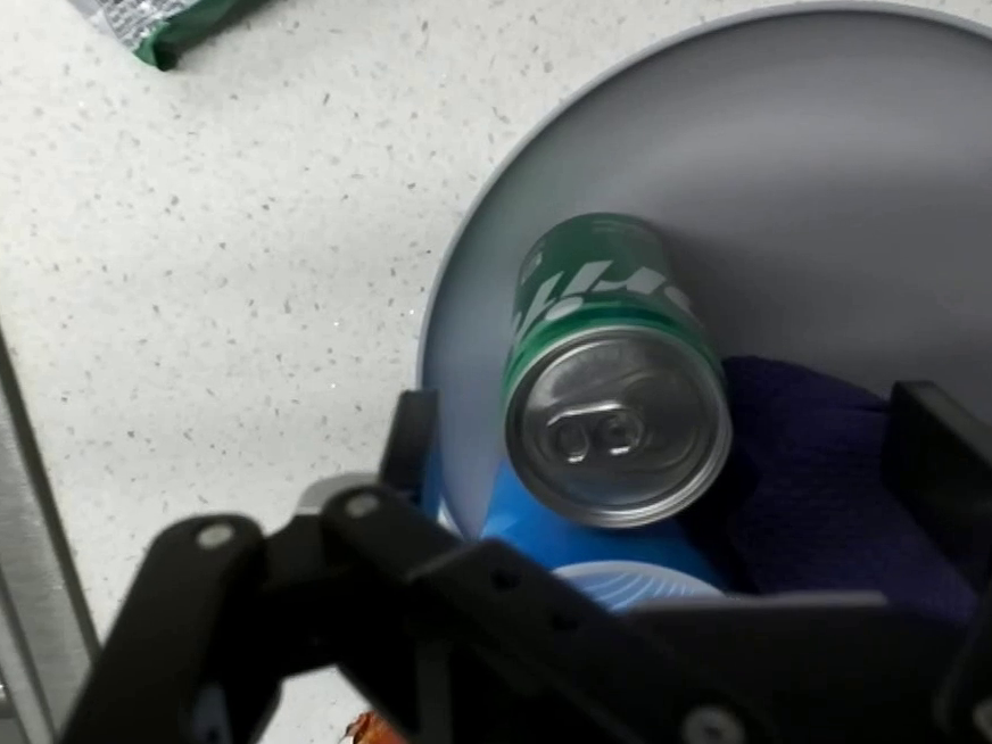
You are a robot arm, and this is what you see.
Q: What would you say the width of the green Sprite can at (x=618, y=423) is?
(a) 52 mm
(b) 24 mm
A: a
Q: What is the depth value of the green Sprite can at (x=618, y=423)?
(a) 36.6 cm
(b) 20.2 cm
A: b
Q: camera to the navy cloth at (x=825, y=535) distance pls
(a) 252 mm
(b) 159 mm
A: a
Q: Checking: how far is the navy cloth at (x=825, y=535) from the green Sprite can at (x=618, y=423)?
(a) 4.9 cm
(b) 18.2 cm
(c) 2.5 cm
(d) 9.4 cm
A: d
